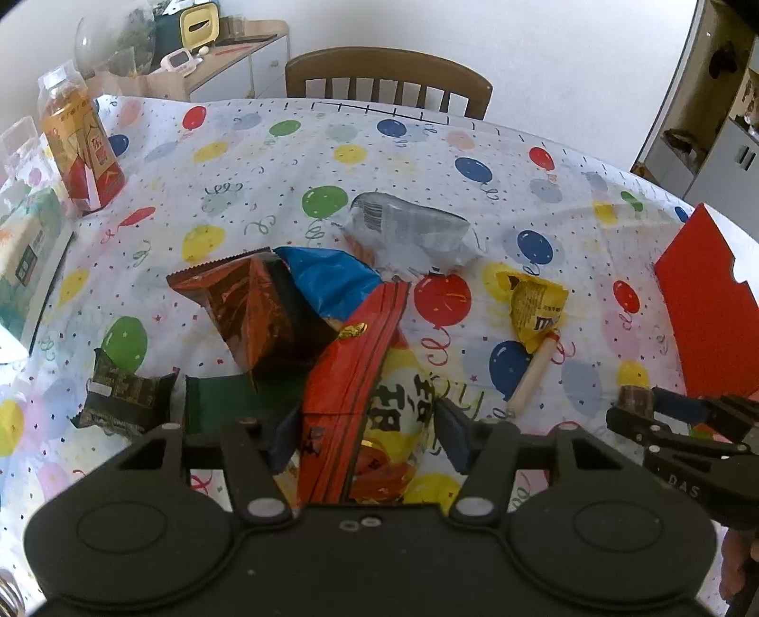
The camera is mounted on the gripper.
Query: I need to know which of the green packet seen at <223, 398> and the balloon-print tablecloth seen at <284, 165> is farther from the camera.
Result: the balloon-print tablecloth
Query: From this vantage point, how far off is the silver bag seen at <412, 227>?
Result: 26.5 centimeters
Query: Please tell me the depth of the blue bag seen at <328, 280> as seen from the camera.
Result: 19.8 centimeters
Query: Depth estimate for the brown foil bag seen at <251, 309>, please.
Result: 18.0 centimeters
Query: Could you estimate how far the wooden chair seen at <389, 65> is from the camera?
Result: 61.3 centimeters
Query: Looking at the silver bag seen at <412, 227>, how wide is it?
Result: 5.5 centimeters
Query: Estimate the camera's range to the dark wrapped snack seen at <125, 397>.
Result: 16.8 centimeters
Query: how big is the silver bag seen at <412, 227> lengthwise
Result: 9.6 centimeters
